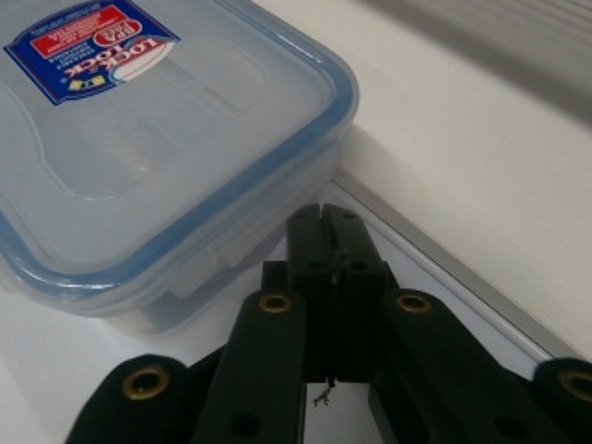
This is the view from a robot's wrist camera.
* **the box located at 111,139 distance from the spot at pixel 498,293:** 4.4 inches
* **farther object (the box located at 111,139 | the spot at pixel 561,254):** The spot at pixel 561,254
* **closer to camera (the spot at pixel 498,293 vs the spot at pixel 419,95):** The spot at pixel 498,293
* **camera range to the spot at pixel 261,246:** 5.0 inches
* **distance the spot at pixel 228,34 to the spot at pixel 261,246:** 2.5 inches
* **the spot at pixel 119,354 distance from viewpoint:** 4.6 inches
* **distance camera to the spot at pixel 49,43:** 4.3 inches
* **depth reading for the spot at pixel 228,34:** 4.5 inches
